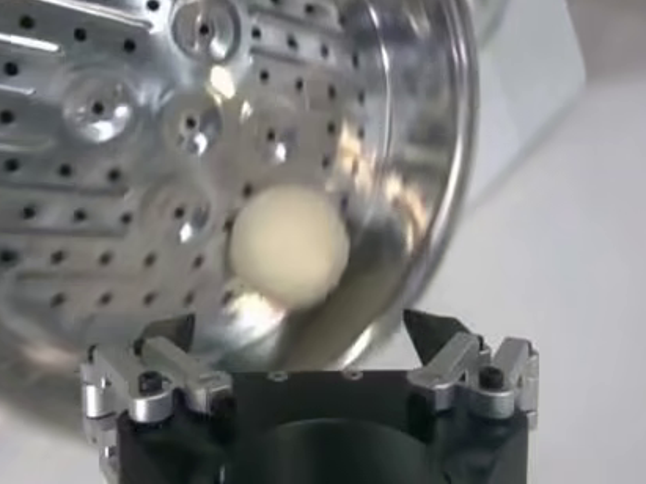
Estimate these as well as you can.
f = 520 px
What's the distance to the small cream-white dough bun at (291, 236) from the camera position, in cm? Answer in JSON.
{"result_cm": 29.1}
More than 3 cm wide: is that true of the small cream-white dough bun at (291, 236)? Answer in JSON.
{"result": true}
